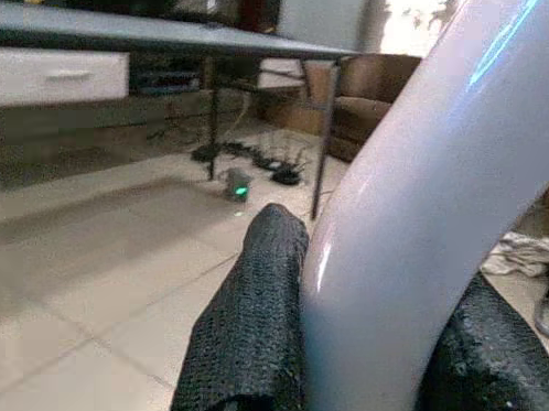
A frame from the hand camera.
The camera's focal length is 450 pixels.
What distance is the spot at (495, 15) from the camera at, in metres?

Approx. 0.061 m.

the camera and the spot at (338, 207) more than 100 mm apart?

No.

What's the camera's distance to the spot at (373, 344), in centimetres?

Approx. 6.2 cm.

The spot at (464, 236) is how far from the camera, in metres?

Approx. 0.060 m.

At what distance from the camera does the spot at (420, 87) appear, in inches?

Approx. 2.6 in.

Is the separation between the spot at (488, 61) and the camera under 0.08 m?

Yes.

